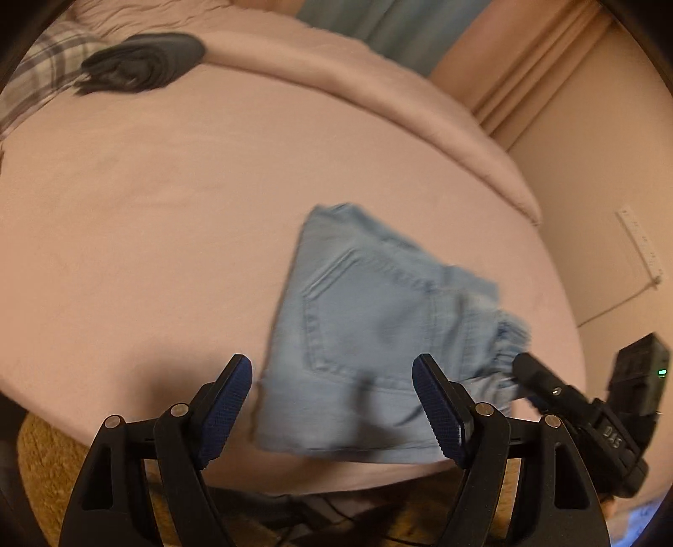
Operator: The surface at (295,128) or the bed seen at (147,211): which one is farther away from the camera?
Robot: The surface at (295,128).
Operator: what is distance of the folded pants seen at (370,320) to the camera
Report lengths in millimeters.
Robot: 181 millimeters.
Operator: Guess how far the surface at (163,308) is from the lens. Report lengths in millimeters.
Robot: 145 millimeters.
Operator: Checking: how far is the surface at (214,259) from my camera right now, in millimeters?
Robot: 179 millimeters.
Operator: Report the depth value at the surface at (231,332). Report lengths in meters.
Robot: 0.160 meters.
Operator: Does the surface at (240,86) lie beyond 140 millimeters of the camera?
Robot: Yes.
